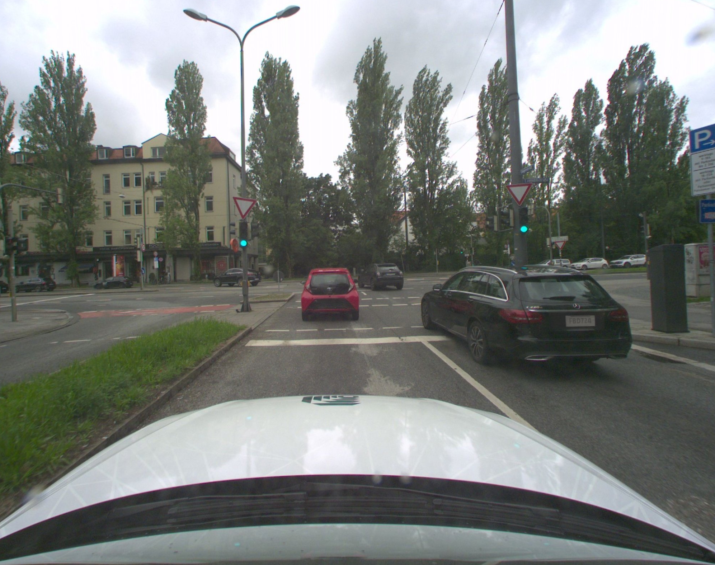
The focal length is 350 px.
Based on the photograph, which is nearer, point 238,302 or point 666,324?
point 666,324

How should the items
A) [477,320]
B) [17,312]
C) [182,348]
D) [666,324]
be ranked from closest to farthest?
[182,348] < [477,320] < [666,324] < [17,312]

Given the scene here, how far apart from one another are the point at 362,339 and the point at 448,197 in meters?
43.4

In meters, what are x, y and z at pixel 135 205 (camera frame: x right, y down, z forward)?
(-32.95, -11.17, 47.90)

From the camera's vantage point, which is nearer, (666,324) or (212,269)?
(666,324)

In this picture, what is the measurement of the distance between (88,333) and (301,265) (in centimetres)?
4332

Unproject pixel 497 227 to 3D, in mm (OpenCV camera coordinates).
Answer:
(5276, -2116, 13838)

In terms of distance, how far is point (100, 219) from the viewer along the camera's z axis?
156 feet

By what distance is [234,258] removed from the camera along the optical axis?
167 feet

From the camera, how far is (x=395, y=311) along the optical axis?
37.3 ft

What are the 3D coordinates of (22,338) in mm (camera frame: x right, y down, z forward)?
(-8672, 1433, 8296)

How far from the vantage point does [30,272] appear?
1840 inches

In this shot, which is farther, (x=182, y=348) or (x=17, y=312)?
(x=17, y=312)

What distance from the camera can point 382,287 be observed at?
63.2ft

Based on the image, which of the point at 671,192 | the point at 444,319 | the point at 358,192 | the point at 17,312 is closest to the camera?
the point at 444,319

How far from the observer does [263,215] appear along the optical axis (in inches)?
1631

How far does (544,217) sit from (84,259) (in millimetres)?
66599

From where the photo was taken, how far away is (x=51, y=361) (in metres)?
5.79

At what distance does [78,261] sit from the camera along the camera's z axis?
156 ft

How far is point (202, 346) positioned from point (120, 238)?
53825 mm

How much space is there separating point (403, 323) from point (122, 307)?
13545 millimetres

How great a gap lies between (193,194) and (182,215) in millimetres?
10593

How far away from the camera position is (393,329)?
328 inches
